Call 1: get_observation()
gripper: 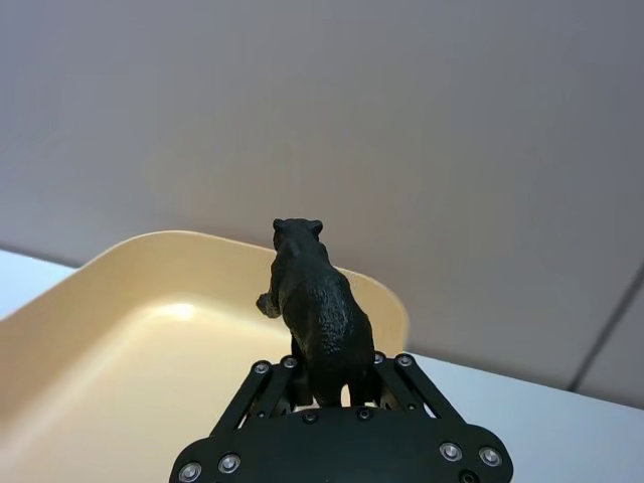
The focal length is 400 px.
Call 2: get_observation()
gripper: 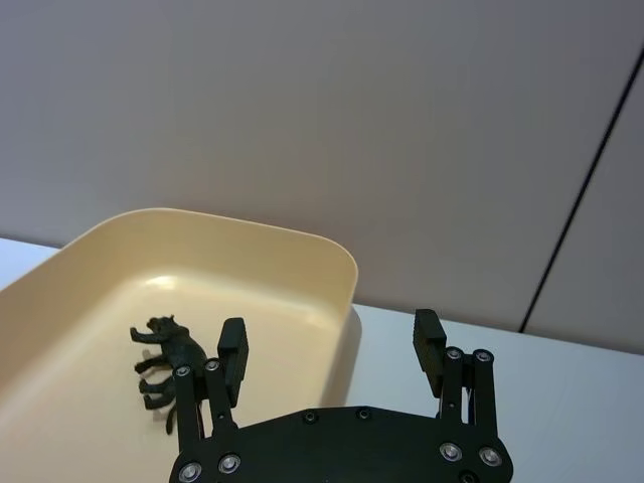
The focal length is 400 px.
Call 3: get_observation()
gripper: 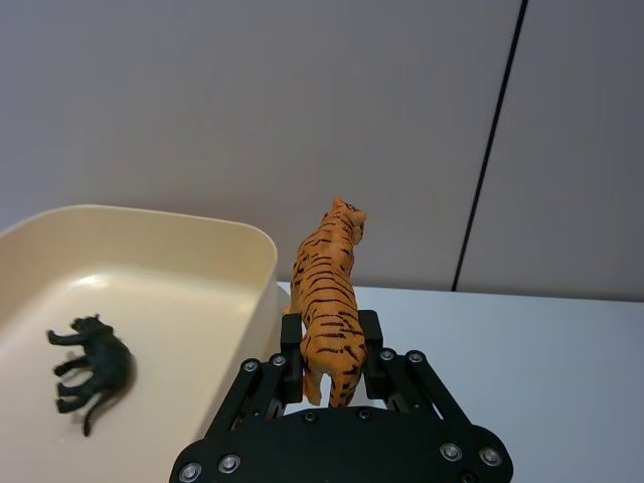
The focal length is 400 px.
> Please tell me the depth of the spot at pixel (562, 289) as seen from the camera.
approx. 37.9 cm
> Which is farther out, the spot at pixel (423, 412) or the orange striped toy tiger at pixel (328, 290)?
the orange striped toy tiger at pixel (328, 290)
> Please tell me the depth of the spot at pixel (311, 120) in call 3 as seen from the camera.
approx. 29.9 cm
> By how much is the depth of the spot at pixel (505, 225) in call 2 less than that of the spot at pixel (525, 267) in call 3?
4.9 cm
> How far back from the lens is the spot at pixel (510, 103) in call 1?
approx. 23.4 cm
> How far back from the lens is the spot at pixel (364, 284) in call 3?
approx. 40.5 cm
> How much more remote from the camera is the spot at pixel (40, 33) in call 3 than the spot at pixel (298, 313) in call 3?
approx. 11.5 cm
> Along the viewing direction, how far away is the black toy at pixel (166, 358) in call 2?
approx. 32.2 cm
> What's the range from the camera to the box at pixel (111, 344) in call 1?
approx. 33.8 cm
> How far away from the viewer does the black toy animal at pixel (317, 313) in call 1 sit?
approx. 13.8 cm
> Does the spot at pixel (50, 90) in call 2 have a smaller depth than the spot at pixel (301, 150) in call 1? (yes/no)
no
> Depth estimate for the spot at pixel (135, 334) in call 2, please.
approx. 33.1 cm
